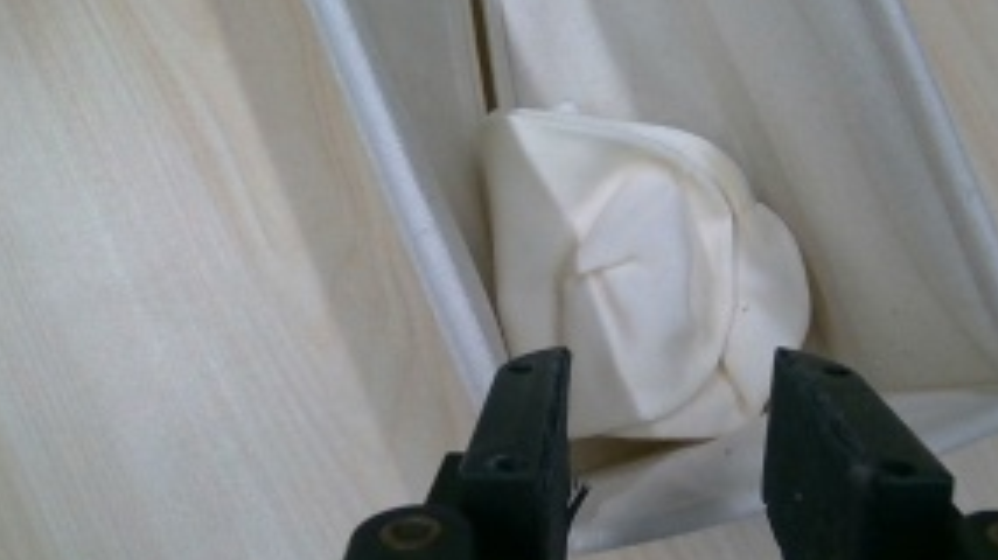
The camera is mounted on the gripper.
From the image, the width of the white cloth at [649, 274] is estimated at 8.1 cm.
